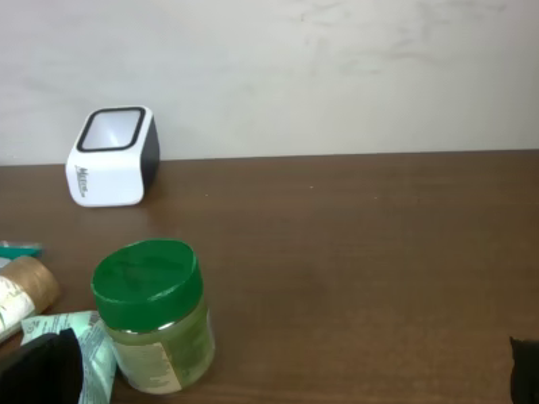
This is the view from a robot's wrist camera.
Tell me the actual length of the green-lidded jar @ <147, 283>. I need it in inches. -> Maybe 4 in.
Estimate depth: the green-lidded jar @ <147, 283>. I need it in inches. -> Somewhere near 10 in.
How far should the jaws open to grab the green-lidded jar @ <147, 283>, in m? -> Best guess: 0.06 m.
